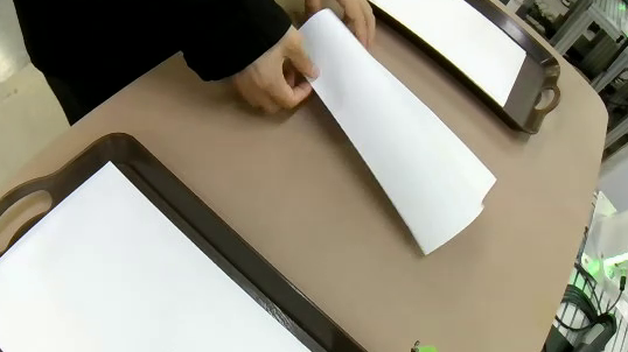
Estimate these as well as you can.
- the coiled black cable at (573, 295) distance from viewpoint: 654 mm
